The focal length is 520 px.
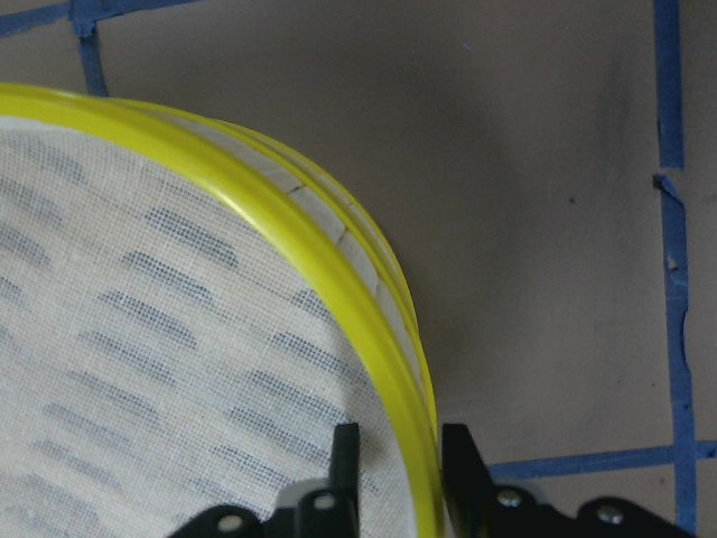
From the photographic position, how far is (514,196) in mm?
226

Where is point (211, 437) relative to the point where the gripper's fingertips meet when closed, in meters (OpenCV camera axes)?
(-0.058, -0.005, 0.002)

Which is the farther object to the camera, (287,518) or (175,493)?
(175,493)

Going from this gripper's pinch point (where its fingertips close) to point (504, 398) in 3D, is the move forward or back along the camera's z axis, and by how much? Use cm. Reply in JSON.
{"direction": "forward", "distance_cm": 8.4}

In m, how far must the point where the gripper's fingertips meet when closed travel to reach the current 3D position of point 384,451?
0.016

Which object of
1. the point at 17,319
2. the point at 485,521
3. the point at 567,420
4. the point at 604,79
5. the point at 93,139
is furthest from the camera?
the point at 567,420

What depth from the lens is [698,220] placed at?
0.223 meters

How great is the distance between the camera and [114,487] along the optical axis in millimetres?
167

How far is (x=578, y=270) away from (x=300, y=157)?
13.1cm

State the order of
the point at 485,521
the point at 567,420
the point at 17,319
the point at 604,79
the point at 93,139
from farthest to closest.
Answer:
1. the point at 567,420
2. the point at 604,79
3. the point at 17,319
4. the point at 93,139
5. the point at 485,521

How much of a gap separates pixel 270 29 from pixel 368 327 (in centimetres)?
15.9

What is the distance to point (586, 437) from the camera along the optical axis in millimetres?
246

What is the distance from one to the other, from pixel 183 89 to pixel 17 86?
116 mm

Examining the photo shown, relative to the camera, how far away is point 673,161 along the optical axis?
0.219m

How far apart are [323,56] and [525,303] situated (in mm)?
139

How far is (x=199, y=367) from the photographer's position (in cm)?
15.7

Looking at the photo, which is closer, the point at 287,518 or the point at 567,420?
the point at 287,518

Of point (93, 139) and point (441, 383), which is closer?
point (93, 139)

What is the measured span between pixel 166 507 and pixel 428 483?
9.4 centimetres

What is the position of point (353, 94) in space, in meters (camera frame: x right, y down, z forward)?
(-0.003, -0.074, 0.222)

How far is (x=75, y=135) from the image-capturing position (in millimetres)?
135

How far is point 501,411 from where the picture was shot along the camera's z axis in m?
0.246

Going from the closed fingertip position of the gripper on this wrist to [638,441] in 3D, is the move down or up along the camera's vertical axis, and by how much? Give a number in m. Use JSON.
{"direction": "down", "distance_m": 0.023}

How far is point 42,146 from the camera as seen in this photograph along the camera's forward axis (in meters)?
0.140

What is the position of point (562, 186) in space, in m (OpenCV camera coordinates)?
(0.087, -0.035, 0.224)

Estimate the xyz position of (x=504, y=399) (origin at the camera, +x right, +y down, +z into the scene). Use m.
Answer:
(0.067, 0.061, 0.244)

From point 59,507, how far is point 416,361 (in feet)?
0.427
